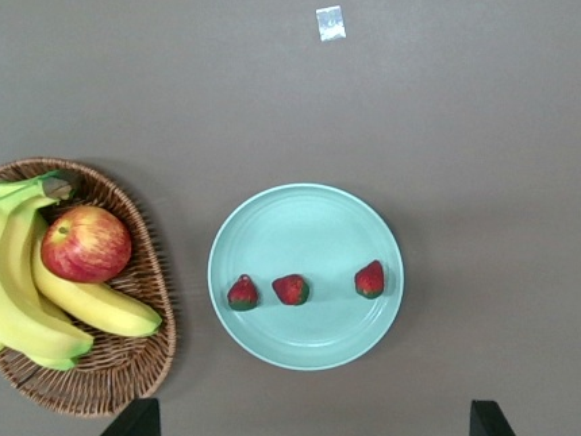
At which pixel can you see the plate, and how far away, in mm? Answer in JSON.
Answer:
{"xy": [306, 223], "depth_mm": 538}

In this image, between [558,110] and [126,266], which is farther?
[126,266]

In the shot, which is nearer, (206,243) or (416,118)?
(416,118)

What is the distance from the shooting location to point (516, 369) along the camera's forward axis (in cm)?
54.2

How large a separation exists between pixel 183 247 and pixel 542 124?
0.387 meters

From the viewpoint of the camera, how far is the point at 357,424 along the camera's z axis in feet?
1.909

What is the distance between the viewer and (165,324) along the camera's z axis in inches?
21.96

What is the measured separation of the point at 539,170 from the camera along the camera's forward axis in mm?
496

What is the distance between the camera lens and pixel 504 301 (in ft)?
1.735

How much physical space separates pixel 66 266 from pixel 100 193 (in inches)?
3.12

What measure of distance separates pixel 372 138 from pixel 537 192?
17.5cm

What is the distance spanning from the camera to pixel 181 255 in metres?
0.570

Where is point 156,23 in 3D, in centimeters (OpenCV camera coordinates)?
(-12.9, -18.9, 52.3)

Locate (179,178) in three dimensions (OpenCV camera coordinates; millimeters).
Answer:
(-113, -40, 552)

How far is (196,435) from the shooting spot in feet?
2.013

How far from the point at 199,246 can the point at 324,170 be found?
15.5 centimetres

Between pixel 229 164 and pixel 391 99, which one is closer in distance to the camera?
pixel 391 99

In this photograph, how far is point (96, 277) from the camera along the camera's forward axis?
1.697 ft

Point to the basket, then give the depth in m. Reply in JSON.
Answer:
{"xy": [116, 377], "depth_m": 0.597}
